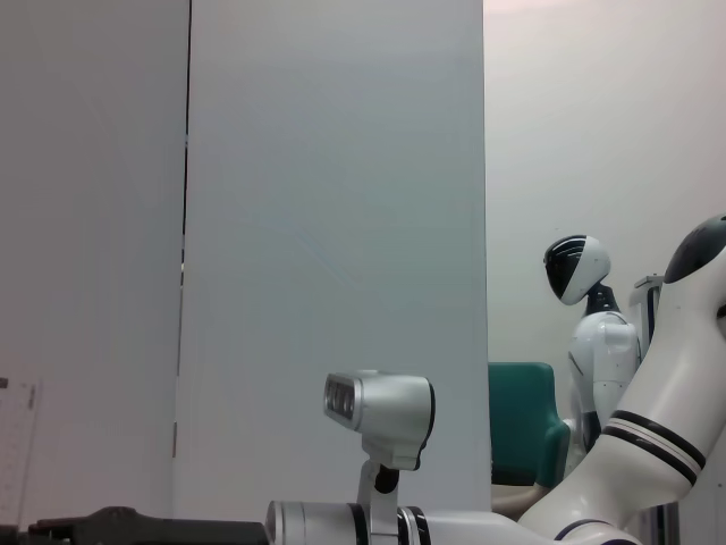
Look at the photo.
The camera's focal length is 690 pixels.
Pixel [719, 122] is further than pixel [161, 409] by how much? (in cm) Leave out the unit.
=> 178.2
Find the distance between pixel [229, 150] and the camera. (in cm) Leave out the unit.
=> 93.5
What depth would a depth sensor at the camera report for pixel [53, 475]? (in cm) Leave out the unit.
=> 65.0
how far away is pixel [120, 161] from the camera in this shot
(in cm) Leave out the unit.
=> 78.3
What's the range from the camera to pixel [674, 181]? (in cm) Leave out the unit.
=> 263.4
How far back from the lens is pixel [623, 262]? (in cm) Leave out the unit.
=> 261.8
From pixel [229, 150], how far is pixel [719, 122]? (in cm) Leave out the unit.
=> 233.7
